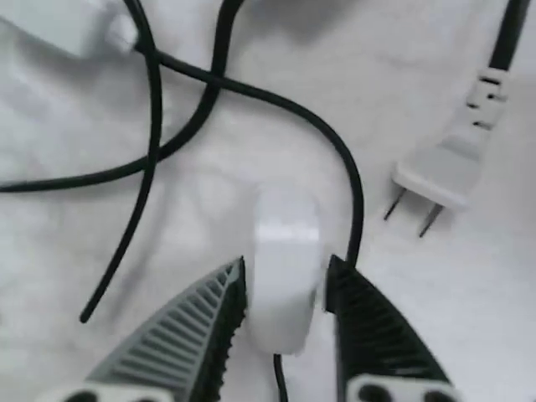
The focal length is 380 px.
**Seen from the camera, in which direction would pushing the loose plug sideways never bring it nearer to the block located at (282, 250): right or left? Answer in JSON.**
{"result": "right"}

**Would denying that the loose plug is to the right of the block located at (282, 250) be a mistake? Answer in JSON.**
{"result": "yes"}

